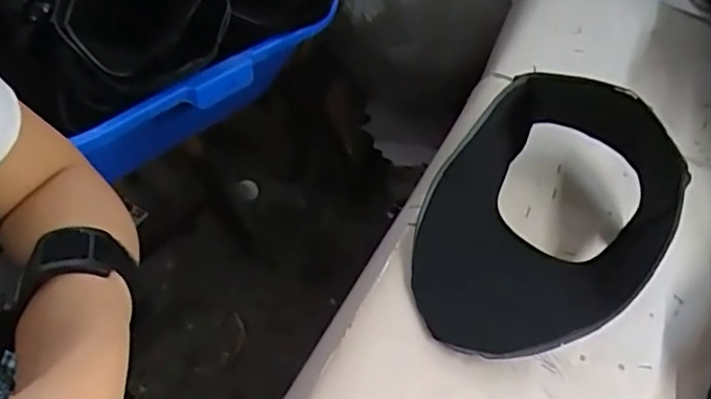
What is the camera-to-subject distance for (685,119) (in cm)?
56.1

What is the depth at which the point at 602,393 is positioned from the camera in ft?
1.244

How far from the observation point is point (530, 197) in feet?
1.555

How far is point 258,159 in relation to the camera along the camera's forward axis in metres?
1.372

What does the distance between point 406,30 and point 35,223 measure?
0.911 metres

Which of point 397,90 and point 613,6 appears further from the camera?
point 397,90

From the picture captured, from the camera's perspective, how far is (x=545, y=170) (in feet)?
1.613

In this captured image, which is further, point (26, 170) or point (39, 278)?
point (26, 170)

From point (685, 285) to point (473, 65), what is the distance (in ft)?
2.540

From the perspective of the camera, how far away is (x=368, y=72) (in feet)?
4.017

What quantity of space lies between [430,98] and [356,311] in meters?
0.877

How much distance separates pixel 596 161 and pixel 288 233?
0.894 metres

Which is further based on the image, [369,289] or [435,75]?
[435,75]

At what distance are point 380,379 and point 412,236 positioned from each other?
11.1 centimetres

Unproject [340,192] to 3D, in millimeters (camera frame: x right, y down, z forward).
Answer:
(-33, -15, 1350)

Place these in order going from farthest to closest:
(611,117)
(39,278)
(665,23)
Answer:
(665,23)
(611,117)
(39,278)

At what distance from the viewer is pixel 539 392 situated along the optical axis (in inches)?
14.56

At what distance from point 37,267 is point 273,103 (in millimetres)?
1063

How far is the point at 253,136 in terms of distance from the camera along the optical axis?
1.355m

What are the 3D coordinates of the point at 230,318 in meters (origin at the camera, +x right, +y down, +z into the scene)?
(-0.225, 0.213, 1.126)

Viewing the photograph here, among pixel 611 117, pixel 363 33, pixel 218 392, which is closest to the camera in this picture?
pixel 611 117

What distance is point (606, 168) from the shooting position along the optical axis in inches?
20.24

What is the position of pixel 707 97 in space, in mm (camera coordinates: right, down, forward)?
(334, -97, 594)
